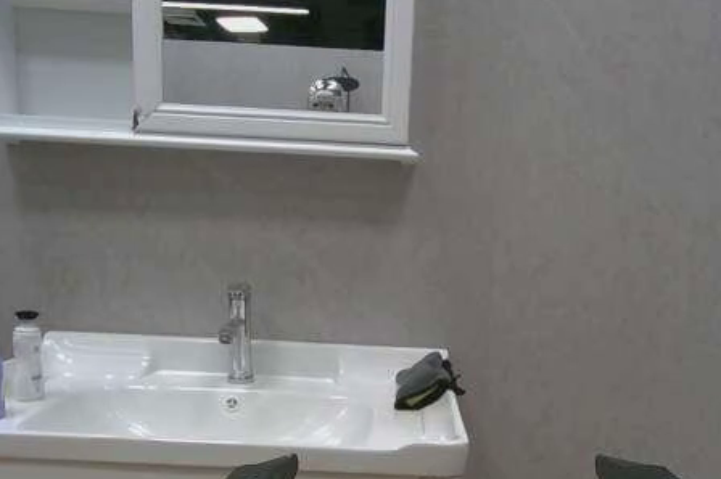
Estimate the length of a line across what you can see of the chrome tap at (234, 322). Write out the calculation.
Real span ≈ 19.0 cm
Edge pixels: (233, 283), (237, 383)
Span in pixels = √((237 - 233)² + (383 - 283)²) = 100 px
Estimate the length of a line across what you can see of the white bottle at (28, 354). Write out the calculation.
Real span ≈ 14.7 cm
Edge pixels: (28, 311), (28, 401)
Span in pixels = 401 - 311 = 90 px
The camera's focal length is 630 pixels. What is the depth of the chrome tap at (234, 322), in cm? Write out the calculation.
Distance from the camera = focal length × real span / span in pixels = 630 × 19.0 / 100 = 119.7 cm
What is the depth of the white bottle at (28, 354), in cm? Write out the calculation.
Distance from the camera = focal length × real span / span in pixels = 630 × 14.7 / 90 = 102.9 cm
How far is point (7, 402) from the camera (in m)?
0.99
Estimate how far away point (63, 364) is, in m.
1.18
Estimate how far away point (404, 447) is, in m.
0.81
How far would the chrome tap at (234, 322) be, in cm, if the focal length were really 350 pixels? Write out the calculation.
Distance from the camera = focal length × real span / span in pixels = 350 × 19.0 / 100 = 66.5 cm
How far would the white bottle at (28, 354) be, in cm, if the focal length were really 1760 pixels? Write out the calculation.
Distance from the camera = focal length × real span / span in pixels = 1760 × 14.7 / 90 = 287.5 cm
